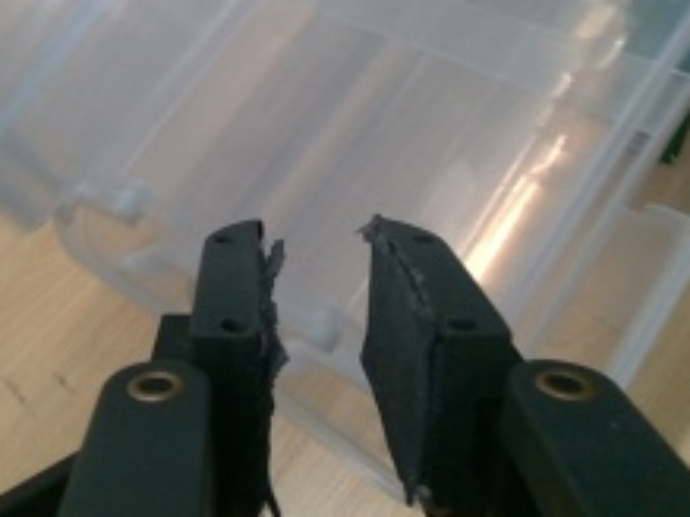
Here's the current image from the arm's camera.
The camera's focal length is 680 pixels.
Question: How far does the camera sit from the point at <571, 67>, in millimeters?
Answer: about 328 millimeters

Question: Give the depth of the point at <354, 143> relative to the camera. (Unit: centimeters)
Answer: about 33.6 centimeters

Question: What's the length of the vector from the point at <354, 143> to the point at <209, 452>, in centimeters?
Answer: about 28.2 centimeters

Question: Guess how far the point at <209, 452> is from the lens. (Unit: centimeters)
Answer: about 6.5 centimeters

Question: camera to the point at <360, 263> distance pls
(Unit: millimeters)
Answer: about 310 millimeters

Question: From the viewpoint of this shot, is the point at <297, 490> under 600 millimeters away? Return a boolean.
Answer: true

